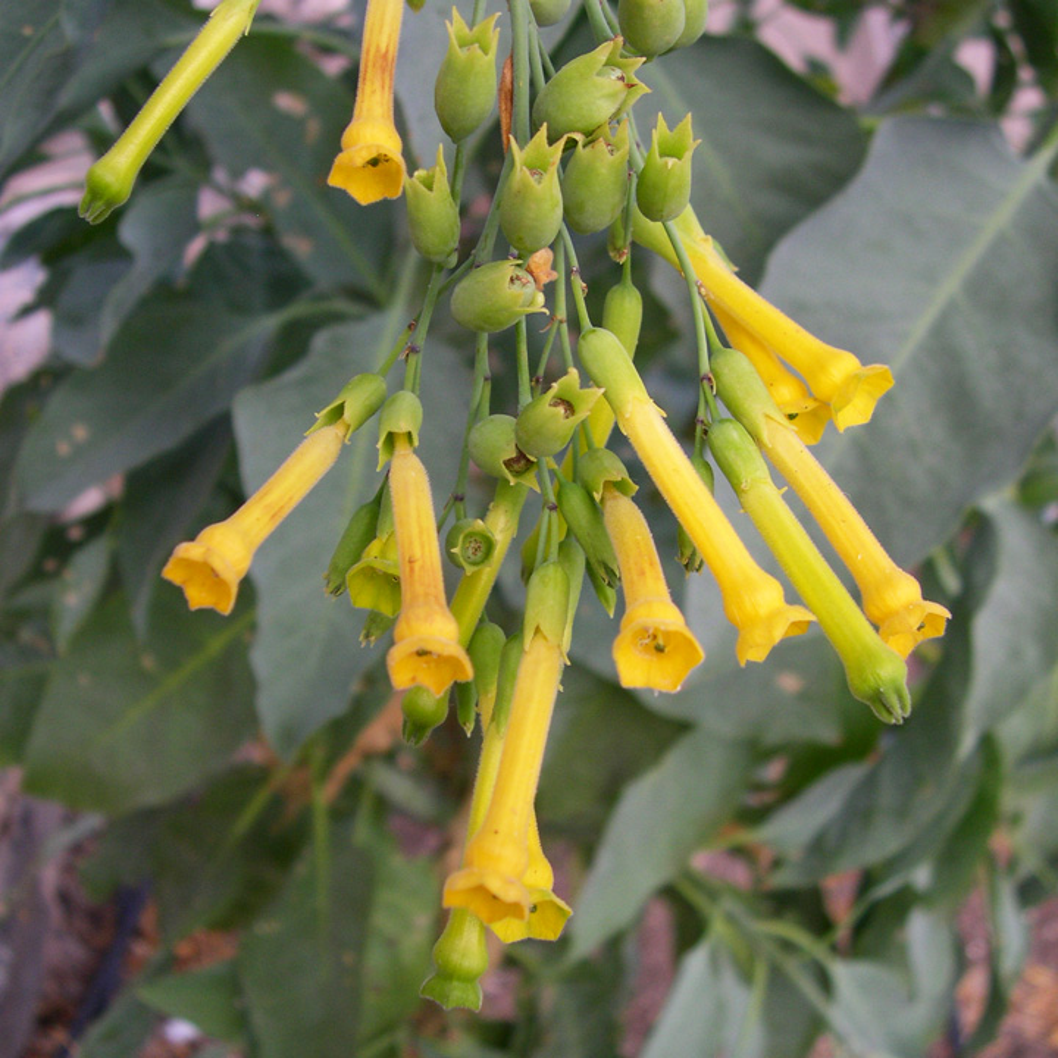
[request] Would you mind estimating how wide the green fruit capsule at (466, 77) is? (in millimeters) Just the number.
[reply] 6
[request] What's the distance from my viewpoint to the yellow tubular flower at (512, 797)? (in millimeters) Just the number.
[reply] 153
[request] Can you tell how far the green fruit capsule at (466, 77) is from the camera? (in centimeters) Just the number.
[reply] 15.6
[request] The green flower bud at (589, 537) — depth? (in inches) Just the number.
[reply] 6.5
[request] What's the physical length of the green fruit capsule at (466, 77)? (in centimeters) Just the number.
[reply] 1.2
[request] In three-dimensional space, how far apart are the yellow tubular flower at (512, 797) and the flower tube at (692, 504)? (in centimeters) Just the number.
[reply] 3.5
